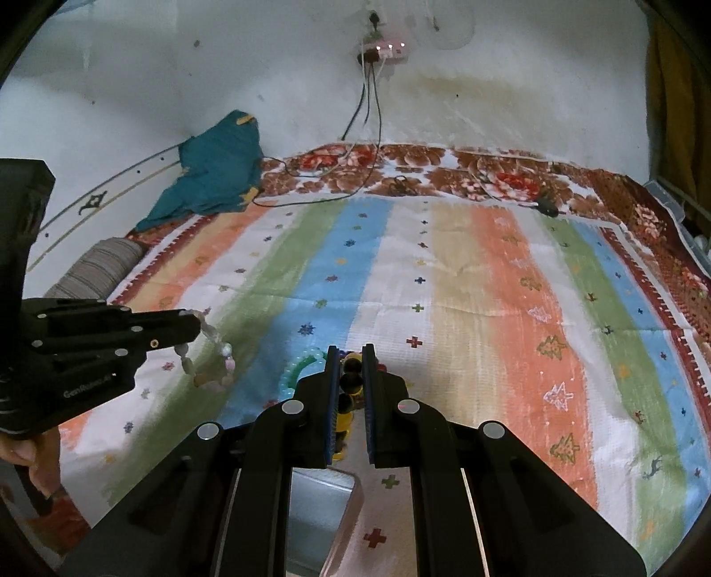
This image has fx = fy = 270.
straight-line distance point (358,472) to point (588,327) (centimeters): 37.8
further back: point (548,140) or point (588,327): point (548,140)
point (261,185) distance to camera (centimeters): 86.4
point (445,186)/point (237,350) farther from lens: point (445,186)
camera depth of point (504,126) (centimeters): 72.1
